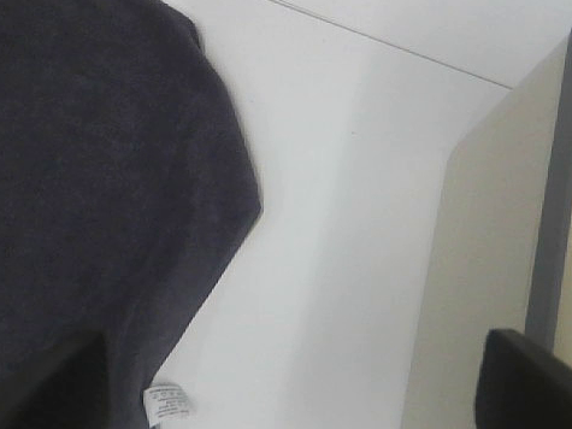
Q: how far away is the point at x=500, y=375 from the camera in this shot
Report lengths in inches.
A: About 4.3 in
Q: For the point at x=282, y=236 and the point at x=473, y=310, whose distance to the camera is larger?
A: The point at x=282, y=236
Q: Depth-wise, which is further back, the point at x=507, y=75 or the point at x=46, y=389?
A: The point at x=507, y=75
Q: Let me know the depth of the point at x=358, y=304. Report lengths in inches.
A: About 18.0 in
